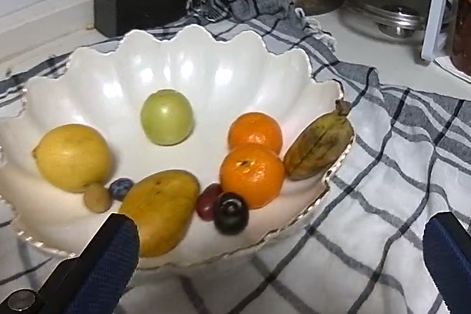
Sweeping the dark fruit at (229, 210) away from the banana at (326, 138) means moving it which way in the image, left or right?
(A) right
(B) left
(B) left
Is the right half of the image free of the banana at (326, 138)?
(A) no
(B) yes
(A) no
